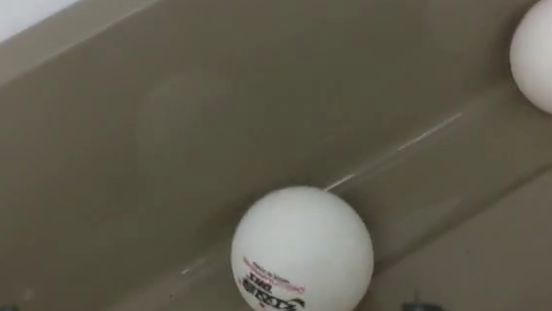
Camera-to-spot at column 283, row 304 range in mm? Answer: 242 millimetres.
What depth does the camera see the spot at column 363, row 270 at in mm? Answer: 250 millimetres.
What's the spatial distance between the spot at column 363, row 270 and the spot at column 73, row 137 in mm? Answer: 88 millimetres.
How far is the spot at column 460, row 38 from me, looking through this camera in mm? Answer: 292 millimetres.
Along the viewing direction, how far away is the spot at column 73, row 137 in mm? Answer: 232 millimetres.
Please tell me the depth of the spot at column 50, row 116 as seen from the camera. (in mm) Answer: 223 millimetres.
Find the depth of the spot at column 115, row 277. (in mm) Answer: 273 millimetres.
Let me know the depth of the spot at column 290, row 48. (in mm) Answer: 255 millimetres.
